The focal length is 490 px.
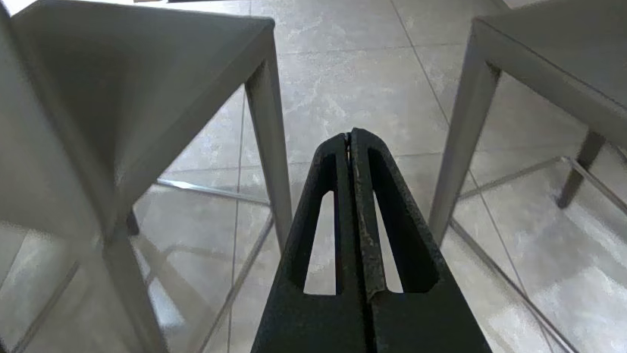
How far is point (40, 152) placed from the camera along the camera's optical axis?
0.362 metres

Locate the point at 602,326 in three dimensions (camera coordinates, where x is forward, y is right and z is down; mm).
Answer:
(929, 544, 281)

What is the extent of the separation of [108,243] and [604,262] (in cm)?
100.1

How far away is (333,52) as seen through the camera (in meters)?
1.722

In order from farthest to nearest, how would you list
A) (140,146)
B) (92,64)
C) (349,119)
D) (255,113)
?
(349,119)
(255,113)
(92,64)
(140,146)

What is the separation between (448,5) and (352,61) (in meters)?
0.581

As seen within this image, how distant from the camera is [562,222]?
1120 millimetres

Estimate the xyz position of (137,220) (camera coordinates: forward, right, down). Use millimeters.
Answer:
(1164, -419, 104)

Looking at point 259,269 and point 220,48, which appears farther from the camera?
point 259,269

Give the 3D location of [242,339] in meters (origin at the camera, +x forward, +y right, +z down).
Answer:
(0.939, -0.135, 0.309)

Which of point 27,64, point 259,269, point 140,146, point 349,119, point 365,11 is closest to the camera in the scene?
point 27,64

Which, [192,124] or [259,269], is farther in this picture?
[259,269]

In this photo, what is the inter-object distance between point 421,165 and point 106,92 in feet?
2.961

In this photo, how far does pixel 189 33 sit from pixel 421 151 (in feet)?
2.707

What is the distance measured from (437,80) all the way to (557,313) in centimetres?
85.1

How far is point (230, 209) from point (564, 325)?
746mm

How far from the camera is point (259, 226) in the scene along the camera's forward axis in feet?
3.740

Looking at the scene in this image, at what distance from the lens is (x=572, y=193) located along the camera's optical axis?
1.104m

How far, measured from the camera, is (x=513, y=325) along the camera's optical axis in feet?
3.076

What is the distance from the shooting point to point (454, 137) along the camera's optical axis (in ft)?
2.583

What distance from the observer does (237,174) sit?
4.156 feet

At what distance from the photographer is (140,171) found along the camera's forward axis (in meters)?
0.471
